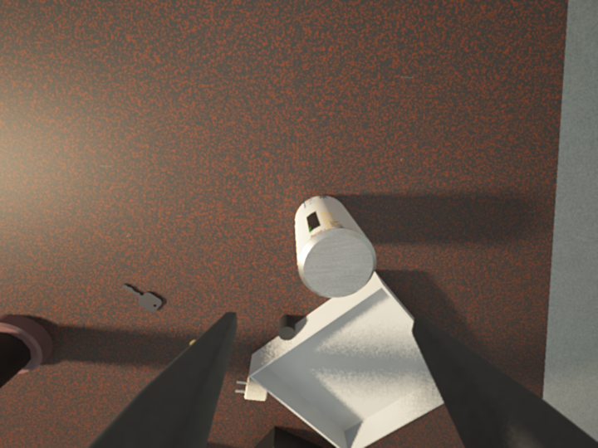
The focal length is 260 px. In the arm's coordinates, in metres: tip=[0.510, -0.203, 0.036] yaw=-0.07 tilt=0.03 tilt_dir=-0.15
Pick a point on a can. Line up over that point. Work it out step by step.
Can: at (331, 249)
Going straight down, the gripper lands at: (310, 244)
Error right in the picture ≈ 0.017 m
Error up in the picture ≈ -0.004 m
Picture right, in the arm's axes = (cos(yaw), sin(yaw)) = (cos(-0.07), sin(-0.07)) = (0.998, -0.070)
Picture up, in the arm's axes = (-sin(yaw), cos(yaw)) = (0.070, 0.998)
Move = error right · picture right + error up · picture up = 0.017 · (0.998, -0.070) + (-0.004) · (0.070, 0.998) = (0.017, -0.005) m
Target = tip + move = (0.510, -0.203) + (0.017, -0.005) = (0.527, -0.208) m
Length of the move = √(0.017² + (-0.005)²) = 0.018 m
Lined up before the move (within 0.02 m)? 0.018 < 0.02, so yes
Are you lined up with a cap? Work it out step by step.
Cap: at (286, 328)
Going straight down, the gripper lands at: (310, 244)
Error right in the picture ≈ -0.016 m
Error up in the picture ≈ -0.167 m
Picture right, in the arm's axes = (cos(yaw), sin(yaw)) = (cos(-0.07), sin(-0.07)) = (0.998, -0.070)
Picture up, in the arm's axes = (-sin(yaw), cos(yaw)) = (0.070, 0.998)
Move = error right · picture right + error up · picture up = -0.016 · (0.998, -0.070) + (-0.167) · (0.070, 0.998) = (-0.028, -0.166) m
Target = tip + move = (0.510, -0.203) + (-0.028, -0.166) = (0.482, -0.369) m
Length of the move = √((-0.028)² + (-0.166)²) = 0.168 m
Lined up (within 0.02 m)? 0.168 ≥ 0.02, so no
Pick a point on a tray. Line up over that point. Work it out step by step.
Tray: at (350, 368)
Going straight down, the gripper lands at: (310, 244)
Error right in the picture ≈ 0.087 m
Error up in the picture ≈ -0.265 m
Picture right, in the arm's axes = (cos(yaw), sin(yaw)) = (cos(-0.07), sin(-0.07)) = (0.998, -0.070)
Picture up, in the arm's axes = (-sin(yaw), cos(yaw)) = (0.070, 0.998)
Move = error right · picture right + error up · picture up = 0.087 · (0.998, -0.070) + (-0.265) · (0.070, 0.998) = (0.068, -0.271) m
Target = tip + move = (0.510, -0.203) + (0.068, -0.271) = (0.578, -0.474) m
Length of the move = √(0.068² + (-0.271)²) = 0.279 m
Lined up before the move (within 0.02 m)? 0.279 ≥ 0.02, so no
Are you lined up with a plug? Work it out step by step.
Plug: at (252, 390)
Going straight down, the gripper lands at: (310, 244)
Error right in the picture ≈ -0.066 m
Error up in the picture ≈ -0.289 m
Picture right, in the arm's axes = (cos(yaw), sin(yaw)) = (cos(-0.07), sin(-0.07)) = (0.998, -0.070)
Picture up, in the arm's axes = (-sin(yaw), cos(yaw)) = (0.070, 0.998)
Move = error right · picture right + error up · picture up = -0.066 · (0.998, -0.070) + (-0.289) · (0.070, 0.998) = (-0.086, -0.284) m
Target = tip + move = (0.510, -0.203) + (-0.086, -0.284) = (0.424, -0.487) m
Length of the move = √((-0.086)² + (-0.284)²) = 0.297 m
Lined up (within 0.02 m)? 0.297 ≥ 0.02, so no
